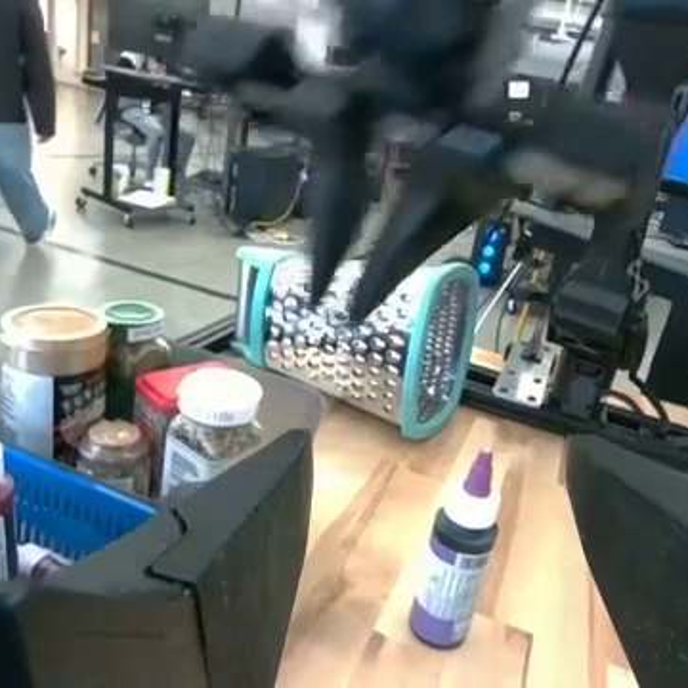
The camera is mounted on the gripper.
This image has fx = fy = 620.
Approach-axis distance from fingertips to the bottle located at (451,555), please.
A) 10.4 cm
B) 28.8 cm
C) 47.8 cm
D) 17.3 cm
D
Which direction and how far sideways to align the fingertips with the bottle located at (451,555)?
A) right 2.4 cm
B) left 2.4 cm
A
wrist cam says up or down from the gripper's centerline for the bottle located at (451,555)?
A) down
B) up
A
